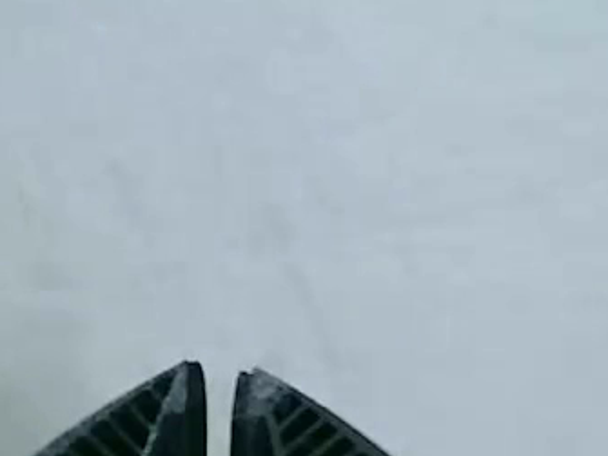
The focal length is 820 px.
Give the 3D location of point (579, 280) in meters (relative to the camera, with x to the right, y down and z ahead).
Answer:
(0.068, 0.013, 0.210)

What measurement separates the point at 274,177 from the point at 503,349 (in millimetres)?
70

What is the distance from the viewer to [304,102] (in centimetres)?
21.9

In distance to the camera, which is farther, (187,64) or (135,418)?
(187,64)

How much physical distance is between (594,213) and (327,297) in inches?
2.80

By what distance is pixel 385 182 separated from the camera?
0.214 m

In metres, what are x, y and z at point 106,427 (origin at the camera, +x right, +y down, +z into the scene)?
(-0.028, 0.029, 0.115)

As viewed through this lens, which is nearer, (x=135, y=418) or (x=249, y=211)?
(x=135, y=418)

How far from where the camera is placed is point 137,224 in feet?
0.672

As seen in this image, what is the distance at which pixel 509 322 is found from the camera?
20.5 cm

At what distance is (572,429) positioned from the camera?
0.649 feet

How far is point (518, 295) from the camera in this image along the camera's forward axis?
207 mm

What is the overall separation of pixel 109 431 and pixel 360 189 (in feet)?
0.373

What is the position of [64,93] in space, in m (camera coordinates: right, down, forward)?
(-0.063, -0.035, 0.214)

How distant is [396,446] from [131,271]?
0.250ft

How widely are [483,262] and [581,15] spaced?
3.00 inches

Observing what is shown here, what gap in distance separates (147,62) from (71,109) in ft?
0.078

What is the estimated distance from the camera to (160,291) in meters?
0.200

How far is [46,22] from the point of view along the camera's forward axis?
22.1cm

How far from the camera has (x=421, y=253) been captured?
0.209 meters
